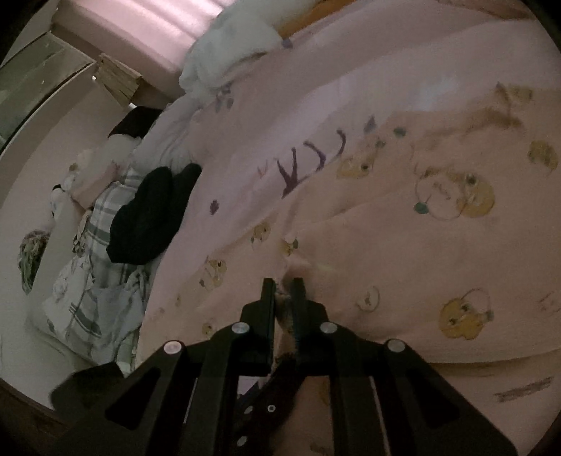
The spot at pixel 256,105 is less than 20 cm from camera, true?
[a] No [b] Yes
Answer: a
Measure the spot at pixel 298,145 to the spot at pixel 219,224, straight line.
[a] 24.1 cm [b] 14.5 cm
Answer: b
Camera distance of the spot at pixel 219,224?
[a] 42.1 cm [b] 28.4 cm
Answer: b
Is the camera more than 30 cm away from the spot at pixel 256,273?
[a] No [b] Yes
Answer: a
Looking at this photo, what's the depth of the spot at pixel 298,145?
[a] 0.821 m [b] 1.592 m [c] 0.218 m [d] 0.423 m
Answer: c
